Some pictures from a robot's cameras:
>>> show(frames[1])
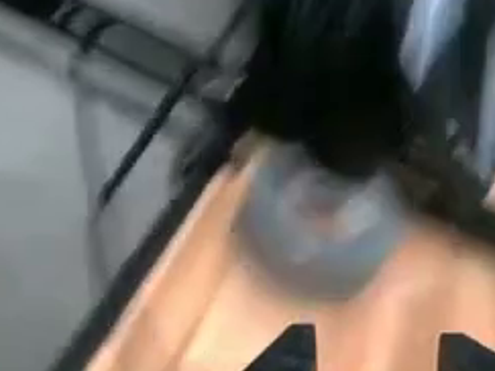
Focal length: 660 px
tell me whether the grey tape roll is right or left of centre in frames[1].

right

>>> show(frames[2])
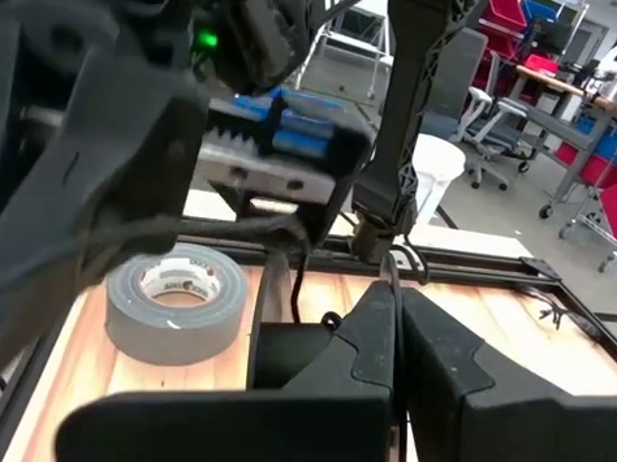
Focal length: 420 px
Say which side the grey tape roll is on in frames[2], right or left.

left

